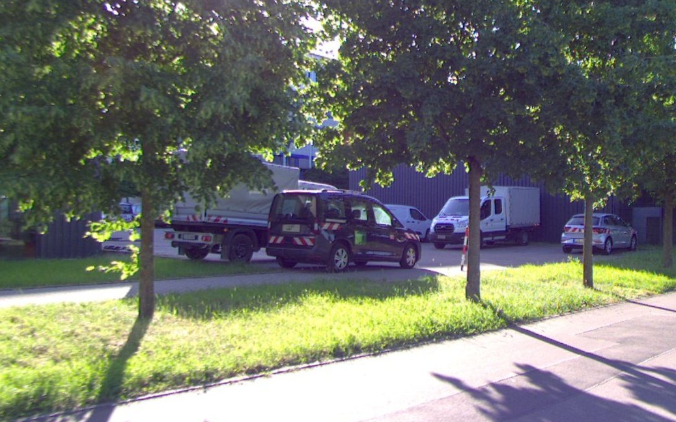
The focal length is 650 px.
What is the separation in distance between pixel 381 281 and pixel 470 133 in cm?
444

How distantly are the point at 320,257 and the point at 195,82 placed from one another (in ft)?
25.3

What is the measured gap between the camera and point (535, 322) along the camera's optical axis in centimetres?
884

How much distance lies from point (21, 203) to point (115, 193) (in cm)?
95

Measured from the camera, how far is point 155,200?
695cm

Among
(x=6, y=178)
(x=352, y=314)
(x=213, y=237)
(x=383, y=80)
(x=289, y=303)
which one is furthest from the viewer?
(x=213, y=237)

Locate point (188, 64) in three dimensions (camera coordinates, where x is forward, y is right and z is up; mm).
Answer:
(7228, -1604, 1522)

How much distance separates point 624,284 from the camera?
43.2 feet

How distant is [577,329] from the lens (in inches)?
322

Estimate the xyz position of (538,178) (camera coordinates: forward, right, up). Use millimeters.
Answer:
(8493, 2703, 421)

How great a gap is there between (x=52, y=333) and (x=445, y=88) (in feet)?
17.4

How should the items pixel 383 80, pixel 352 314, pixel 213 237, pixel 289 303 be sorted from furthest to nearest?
pixel 213 237
pixel 289 303
pixel 352 314
pixel 383 80

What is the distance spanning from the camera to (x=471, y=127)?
8231 millimetres

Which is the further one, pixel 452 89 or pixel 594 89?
pixel 452 89

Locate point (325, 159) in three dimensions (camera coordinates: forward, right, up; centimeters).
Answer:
(876, -16, 66)

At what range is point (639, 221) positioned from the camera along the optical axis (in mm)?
26844

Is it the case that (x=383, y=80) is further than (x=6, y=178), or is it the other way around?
(x=383, y=80)

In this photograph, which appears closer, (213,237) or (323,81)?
(323,81)

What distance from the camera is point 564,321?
891cm

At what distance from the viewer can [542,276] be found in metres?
13.9

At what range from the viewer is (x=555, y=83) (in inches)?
310

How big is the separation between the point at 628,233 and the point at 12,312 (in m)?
21.1

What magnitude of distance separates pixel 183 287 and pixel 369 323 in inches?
183
